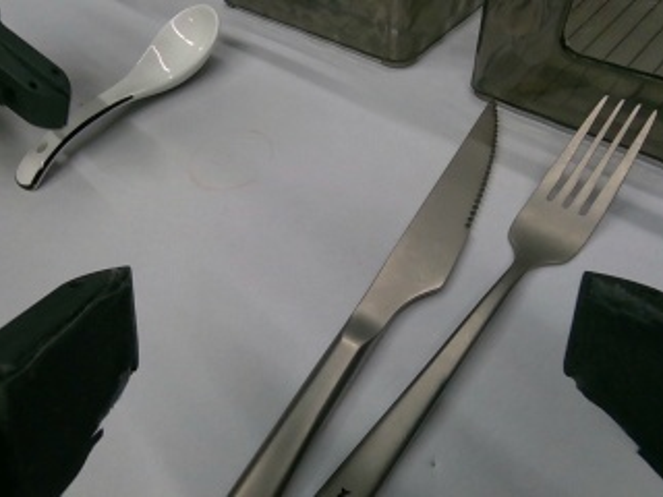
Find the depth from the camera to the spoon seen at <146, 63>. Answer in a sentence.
The spoon seen at <146, 63> has a depth from the camera of 24 cm.
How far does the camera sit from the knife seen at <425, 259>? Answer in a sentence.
The scene depth at the knife seen at <425, 259> is 16 cm.
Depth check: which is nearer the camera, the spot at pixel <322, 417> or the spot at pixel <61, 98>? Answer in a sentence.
Looking at the spot at pixel <322, 417> and the spot at pixel <61, 98>, the camera sits closer to the spot at pixel <322, 417>.
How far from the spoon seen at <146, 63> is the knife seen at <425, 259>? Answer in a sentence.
Measured point to point, the knife seen at <425, 259> and the spoon seen at <146, 63> are 19 cm apart.
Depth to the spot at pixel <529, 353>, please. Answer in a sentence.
Looking through the camera, the spot at pixel <529, 353> is about 14 cm away.
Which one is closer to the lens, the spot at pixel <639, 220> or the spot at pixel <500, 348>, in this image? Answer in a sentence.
Looking at the spot at pixel <639, 220> and the spot at pixel <500, 348>, what sits nearer the lens is the spot at pixel <500, 348>.
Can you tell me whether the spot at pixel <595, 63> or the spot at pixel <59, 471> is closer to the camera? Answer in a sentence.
For the spot at pixel <595, 63> versus the spot at pixel <59, 471>, closer to the camera is the spot at pixel <59, 471>.
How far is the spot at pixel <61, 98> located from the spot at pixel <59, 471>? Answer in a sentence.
Between the spot at pixel <61, 98> and the spot at pixel <59, 471>, the distance is 17 cm.
